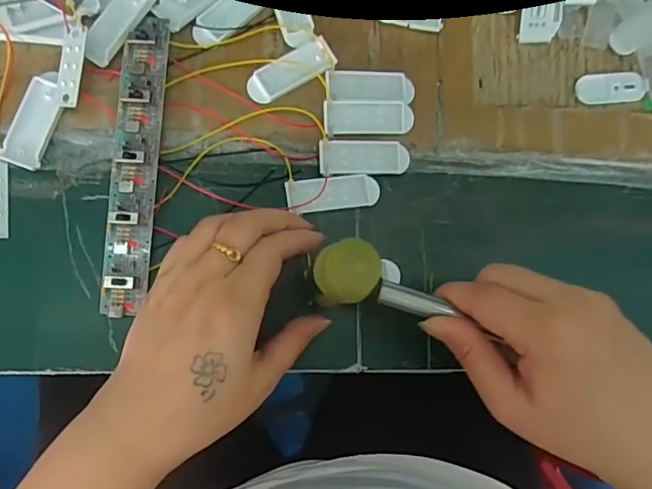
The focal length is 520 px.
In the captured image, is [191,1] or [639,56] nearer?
[191,1]

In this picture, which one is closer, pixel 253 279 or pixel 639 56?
pixel 253 279

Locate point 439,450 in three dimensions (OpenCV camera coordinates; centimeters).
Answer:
(10.8, 19.8, 50.7)

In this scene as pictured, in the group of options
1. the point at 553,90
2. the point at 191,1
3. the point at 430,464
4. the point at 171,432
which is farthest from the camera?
the point at 430,464

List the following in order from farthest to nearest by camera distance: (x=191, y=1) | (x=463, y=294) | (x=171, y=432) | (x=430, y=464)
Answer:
(x=430, y=464) > (x=191, y=1) > (x=463, y=294) > (x=171, y=432)

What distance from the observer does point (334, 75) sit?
0.327 metres

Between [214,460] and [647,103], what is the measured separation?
1.504ft

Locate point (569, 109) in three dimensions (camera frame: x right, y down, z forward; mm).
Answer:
(163, -90, 358)

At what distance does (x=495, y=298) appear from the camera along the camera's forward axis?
0.857 ft

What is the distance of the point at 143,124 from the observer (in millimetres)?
294

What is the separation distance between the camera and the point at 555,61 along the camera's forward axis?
36.0 cm

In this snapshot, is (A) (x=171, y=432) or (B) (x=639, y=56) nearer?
(A) (x=171, y=432)

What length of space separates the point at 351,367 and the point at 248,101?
6.79 inches

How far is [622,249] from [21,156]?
0.380m

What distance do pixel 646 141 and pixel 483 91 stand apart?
0.117 metres

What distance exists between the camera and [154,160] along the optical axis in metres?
0.295

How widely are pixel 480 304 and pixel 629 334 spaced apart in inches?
2.72

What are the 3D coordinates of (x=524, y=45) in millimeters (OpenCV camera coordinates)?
(133, -134, 358)

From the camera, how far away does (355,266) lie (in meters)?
0.238

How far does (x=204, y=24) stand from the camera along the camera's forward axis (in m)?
0.313

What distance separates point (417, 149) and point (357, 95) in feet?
0.170

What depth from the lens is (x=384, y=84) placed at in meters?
0.332

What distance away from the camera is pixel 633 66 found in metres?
0.365
